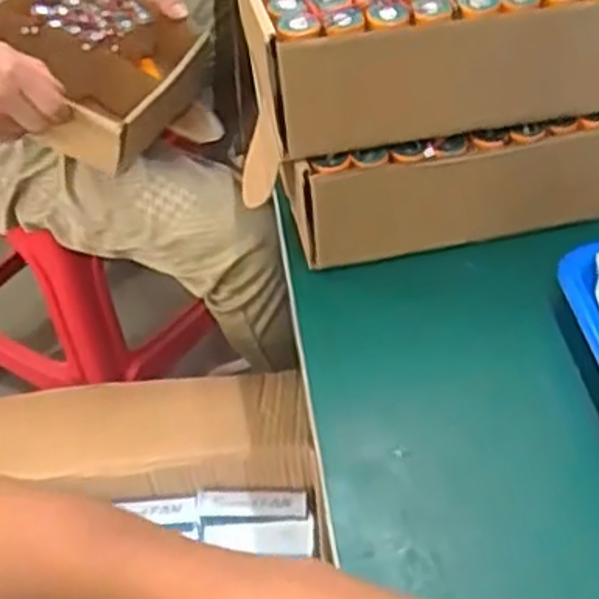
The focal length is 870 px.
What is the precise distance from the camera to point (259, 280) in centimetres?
94.4

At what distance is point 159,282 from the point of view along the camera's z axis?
1.470 m

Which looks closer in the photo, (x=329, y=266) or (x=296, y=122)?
(x=296, y=122)

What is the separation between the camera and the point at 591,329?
1.515ft

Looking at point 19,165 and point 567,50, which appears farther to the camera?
point 19,165

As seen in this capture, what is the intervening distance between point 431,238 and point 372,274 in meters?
0.041

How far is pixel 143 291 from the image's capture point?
58.25 inches

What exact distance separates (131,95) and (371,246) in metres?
0.475

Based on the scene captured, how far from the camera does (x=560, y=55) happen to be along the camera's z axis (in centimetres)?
43.8

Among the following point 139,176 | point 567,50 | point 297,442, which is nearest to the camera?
point 567,50

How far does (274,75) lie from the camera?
43.1cm

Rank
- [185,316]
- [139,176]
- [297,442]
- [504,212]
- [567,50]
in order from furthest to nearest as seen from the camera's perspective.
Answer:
[185,316] > [139,176] > [297,442] > [504,212] > [567,50]

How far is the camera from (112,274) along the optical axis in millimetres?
1460

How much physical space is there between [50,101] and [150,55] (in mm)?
174

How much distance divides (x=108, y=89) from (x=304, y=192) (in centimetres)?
48.2

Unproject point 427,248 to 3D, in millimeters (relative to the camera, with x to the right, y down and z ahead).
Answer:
(76, -31, 512)

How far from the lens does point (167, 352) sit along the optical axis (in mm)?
1332

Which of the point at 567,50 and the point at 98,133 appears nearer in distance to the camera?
the point at 567,50

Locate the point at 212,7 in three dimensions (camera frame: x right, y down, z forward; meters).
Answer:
(-0.119, -0.401, 1.180)

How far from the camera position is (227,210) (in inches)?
35.93

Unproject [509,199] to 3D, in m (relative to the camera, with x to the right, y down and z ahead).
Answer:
(0.122, -0.058, 0.497)

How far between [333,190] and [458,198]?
7.5 centimetres

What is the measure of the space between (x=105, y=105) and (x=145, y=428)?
333 millimetres
